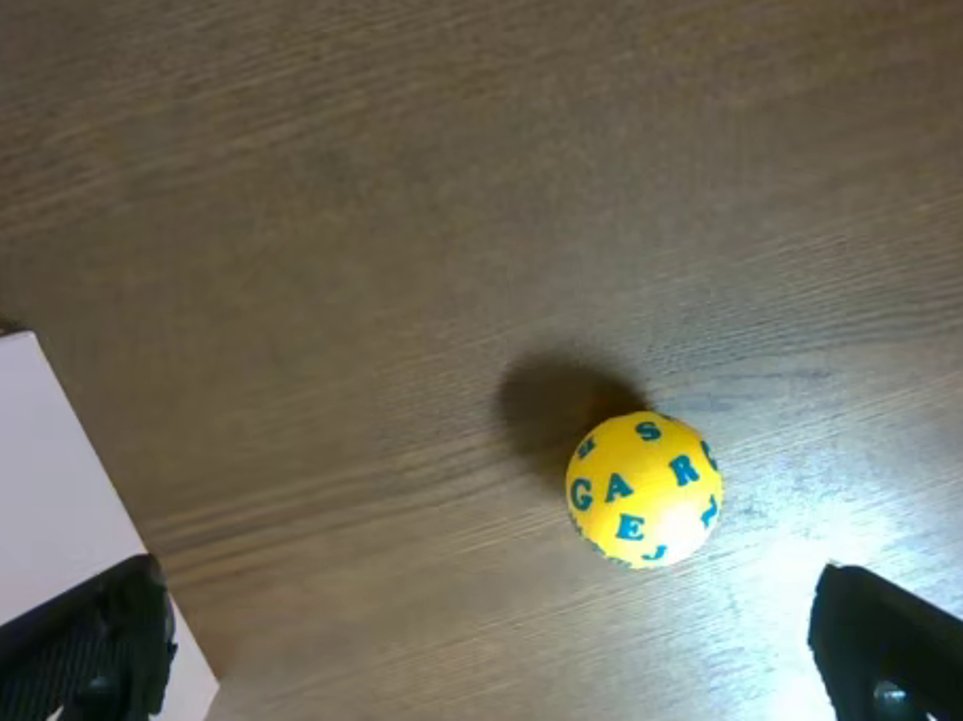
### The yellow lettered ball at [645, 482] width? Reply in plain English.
The width of the yellow lettered ball at [645, 482] is 2.4 inches.

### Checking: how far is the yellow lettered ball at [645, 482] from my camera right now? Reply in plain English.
The range from the camera to the yellow lettered ball at [645, 482] is 10.5 inches.

